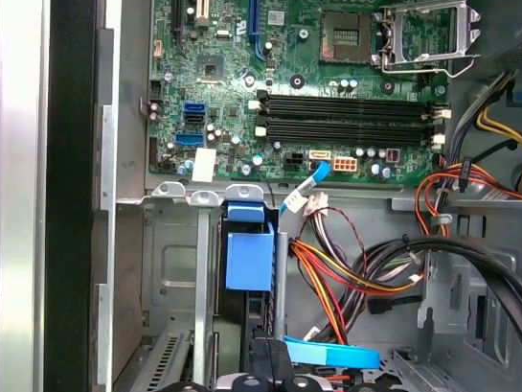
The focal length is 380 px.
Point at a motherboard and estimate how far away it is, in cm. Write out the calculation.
Location: (267, 77)
Opposite edges: (150, 72), (447, 82)
Size in pixels = sqrt((447 - 150)^2 + (82 - 72)^2) = 297 px
Real size ≈ 24.3 cm
Distance = focal length * real size / size in pixels = 380 * 24.3 / 297 = 31.1 cm
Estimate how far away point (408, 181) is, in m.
0.31
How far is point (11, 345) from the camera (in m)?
0.33
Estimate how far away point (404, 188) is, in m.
0.32
